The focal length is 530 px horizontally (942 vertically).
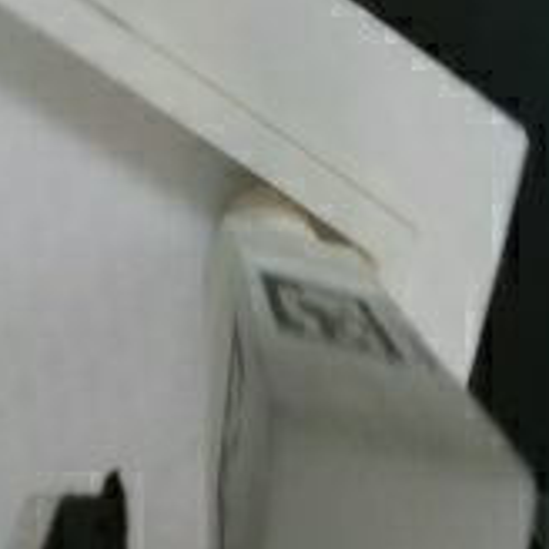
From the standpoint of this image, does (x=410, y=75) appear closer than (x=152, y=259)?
Yes

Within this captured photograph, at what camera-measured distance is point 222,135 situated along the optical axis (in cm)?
11.9

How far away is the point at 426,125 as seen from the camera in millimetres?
125

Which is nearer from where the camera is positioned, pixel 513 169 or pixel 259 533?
pixel 259 533

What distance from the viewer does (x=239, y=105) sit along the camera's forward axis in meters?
0.119

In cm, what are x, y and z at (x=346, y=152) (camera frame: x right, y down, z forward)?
(1.7, -1.6, 12.4)

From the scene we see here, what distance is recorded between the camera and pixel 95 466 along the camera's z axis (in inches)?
6.06

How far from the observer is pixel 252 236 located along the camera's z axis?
113 mm

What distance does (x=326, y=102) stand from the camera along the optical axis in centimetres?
12.2

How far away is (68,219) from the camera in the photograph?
0.142 meters

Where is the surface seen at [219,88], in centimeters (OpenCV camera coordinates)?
(-1.2, -2.4, 11.8)

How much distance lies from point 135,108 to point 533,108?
112 millimetres

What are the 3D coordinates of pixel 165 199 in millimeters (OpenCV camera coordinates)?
(-30, -12, 145)

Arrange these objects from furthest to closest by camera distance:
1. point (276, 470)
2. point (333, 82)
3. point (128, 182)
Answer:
point (128, 182)
point (333, 82)
point (276, 470)

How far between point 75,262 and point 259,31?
6.5 centimetres

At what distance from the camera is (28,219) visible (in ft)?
0.463

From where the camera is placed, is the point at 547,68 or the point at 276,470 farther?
the point at 547,68

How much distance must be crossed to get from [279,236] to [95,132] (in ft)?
0.180

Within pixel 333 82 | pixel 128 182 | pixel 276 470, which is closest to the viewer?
pixel 276 470

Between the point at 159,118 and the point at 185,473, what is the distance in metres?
0.060

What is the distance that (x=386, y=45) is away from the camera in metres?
0.121

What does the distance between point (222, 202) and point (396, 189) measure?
0.156ft

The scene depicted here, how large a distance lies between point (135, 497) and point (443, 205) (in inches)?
3.87
